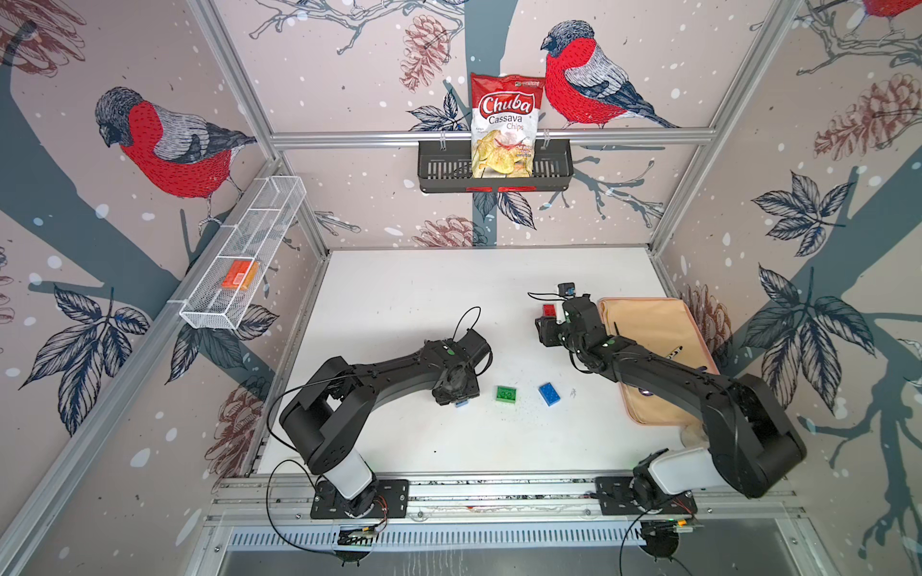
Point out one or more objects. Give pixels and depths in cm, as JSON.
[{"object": "white wire shelf", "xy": [218, 295], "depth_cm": 71.6}, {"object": "blue square lego brick", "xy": [549, 394], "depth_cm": 87.7}, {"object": "orange red block", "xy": [239, 275], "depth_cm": 72.3}, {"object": "black wire basket", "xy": [444, 166], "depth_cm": 96.3}, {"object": "Chuba cassava chips bag", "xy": [505, 109], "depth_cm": 86.4}, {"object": "green lego brick", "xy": [506, 394], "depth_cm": 89.4}]
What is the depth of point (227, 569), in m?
0.69
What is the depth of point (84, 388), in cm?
51.6
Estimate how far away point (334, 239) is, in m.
1.25
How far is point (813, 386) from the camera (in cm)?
70.9
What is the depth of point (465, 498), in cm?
75.8
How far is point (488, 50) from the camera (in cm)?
82.9
